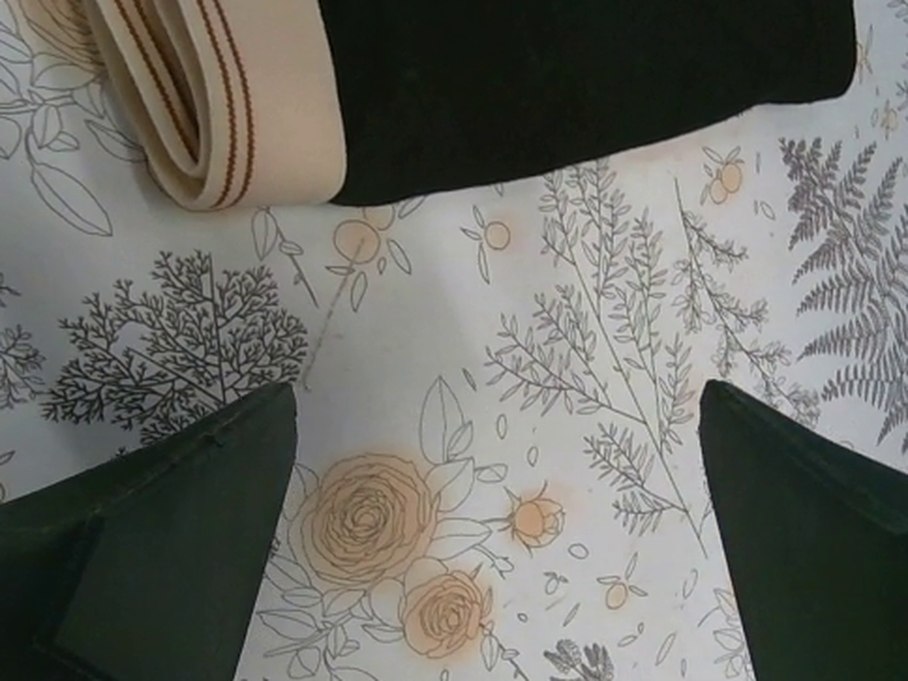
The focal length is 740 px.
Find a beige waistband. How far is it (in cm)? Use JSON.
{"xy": [186, 25], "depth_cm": 14.4}
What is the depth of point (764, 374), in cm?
27.5
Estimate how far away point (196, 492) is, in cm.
10.1
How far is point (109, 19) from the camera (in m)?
0.15
